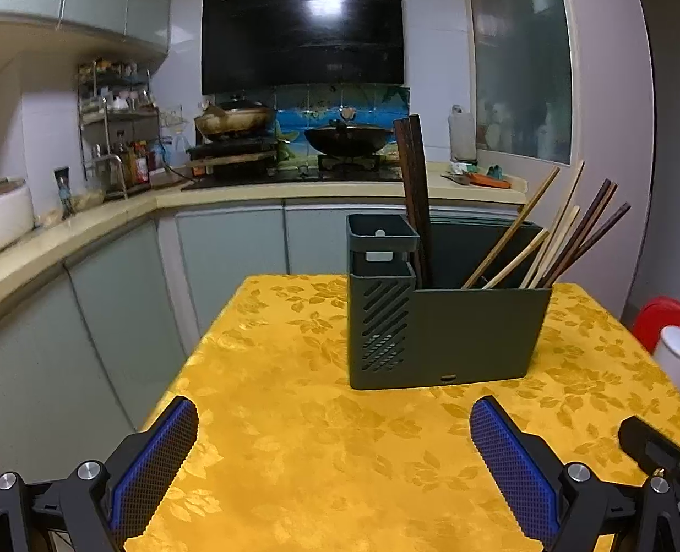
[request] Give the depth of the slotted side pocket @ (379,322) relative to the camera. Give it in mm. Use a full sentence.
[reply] In camera coordinates, the slotted side pocket @ (379,322) has a depth of 306 mm.
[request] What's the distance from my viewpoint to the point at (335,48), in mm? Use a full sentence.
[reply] The distance from the camera to the point at (335,48) is 1165 mm.
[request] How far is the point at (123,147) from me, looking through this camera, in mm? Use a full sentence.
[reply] The point at (123,147) lies at roughly 1104 mm from the camera.
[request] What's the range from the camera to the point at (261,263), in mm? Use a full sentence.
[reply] The camera is separated from the point at (261,263) by 1071 mm.
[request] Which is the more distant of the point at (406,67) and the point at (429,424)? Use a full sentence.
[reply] Of the point at (406,67) and the point at (429,424), the more remote from the camera is the point at (406,67).
